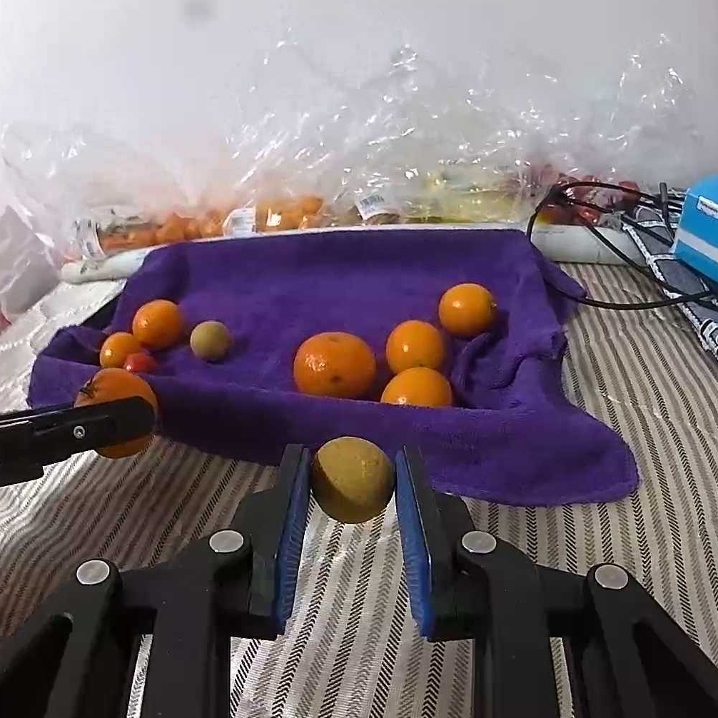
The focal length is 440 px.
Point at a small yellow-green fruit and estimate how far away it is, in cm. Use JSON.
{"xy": [351, 478], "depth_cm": 11.2}
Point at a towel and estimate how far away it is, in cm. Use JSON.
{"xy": [344, 275], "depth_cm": 36.2}
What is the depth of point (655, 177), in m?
0.387
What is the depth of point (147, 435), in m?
0.177
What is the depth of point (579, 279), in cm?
31.5
